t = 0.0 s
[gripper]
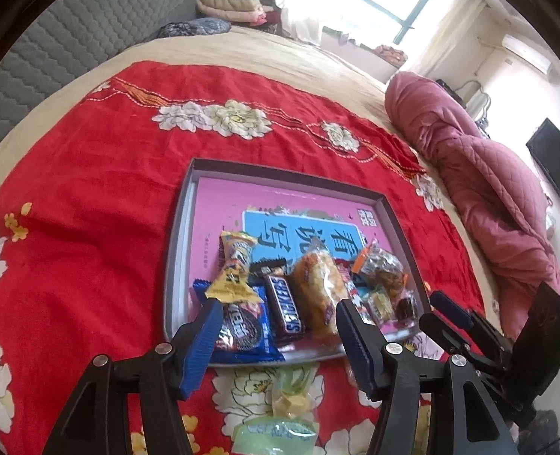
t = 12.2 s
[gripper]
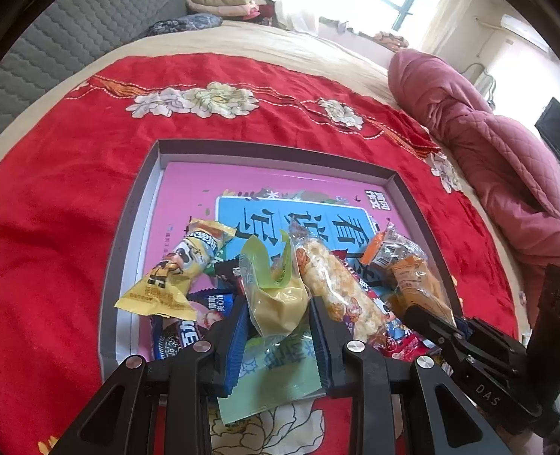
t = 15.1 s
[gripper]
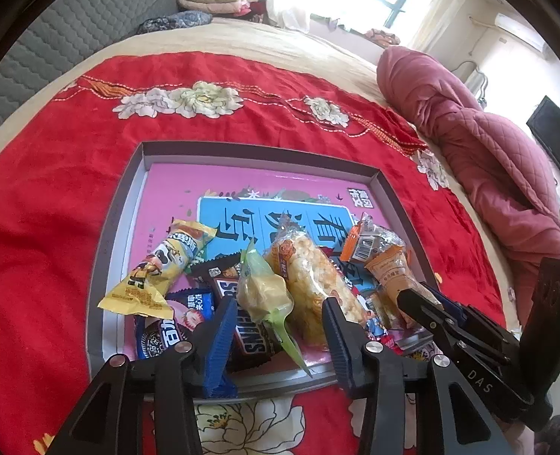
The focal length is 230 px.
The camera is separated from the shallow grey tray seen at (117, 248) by 151 mm.
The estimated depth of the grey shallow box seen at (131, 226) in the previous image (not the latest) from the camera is 154 mm.
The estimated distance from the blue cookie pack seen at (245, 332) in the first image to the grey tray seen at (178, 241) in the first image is 106 mm.
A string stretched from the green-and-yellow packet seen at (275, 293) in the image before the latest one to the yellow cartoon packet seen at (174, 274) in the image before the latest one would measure 53 mm.
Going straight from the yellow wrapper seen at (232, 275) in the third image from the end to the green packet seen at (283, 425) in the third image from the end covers 141 mm.
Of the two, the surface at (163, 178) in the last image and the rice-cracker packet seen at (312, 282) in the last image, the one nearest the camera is the rice-cracker packet seen at (312, 282) in the last image.
